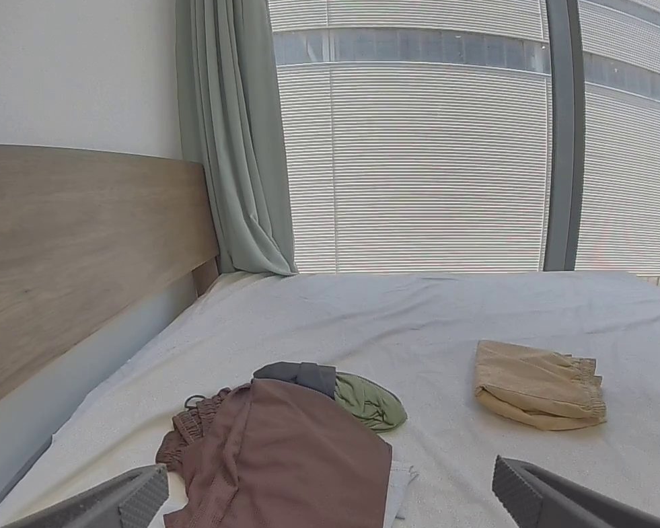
Who's closer to the camera, point 349,218 or point 452,283?

Point 452,283

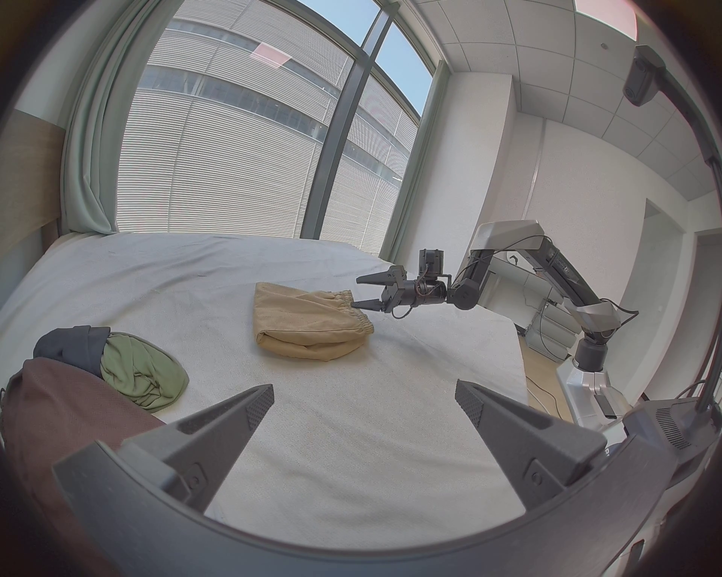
Who's closer to the camera, point 356,356 or point 323,275?

Point 356,356

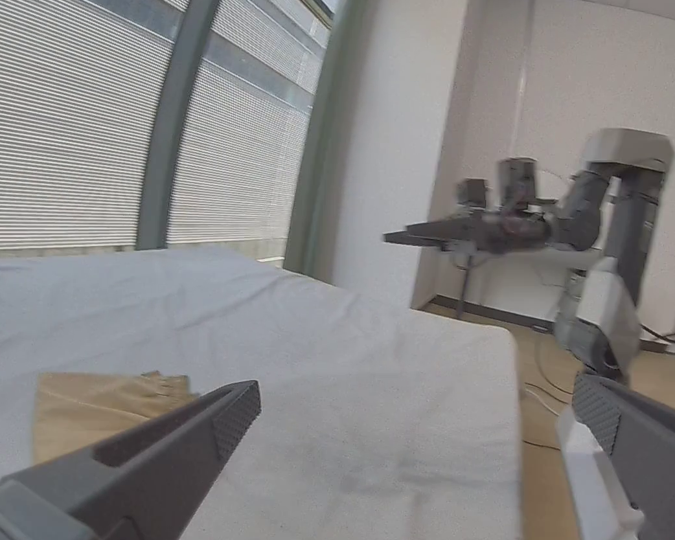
Who's closer to the camera, point 617,371 or point 136,123?

Point 617,371

